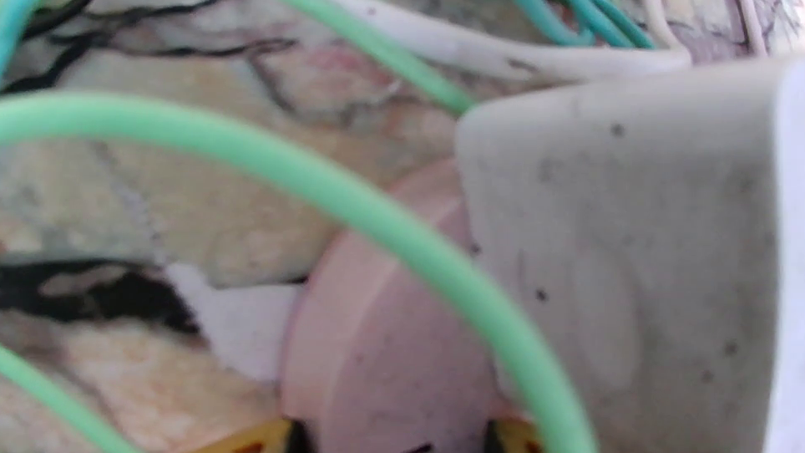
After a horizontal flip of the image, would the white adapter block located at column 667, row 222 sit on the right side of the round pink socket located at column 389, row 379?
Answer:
No
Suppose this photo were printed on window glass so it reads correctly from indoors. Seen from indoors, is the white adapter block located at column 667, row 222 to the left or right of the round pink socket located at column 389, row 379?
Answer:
Right
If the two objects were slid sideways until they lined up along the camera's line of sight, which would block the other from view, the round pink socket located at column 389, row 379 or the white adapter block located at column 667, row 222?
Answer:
The white adapter block
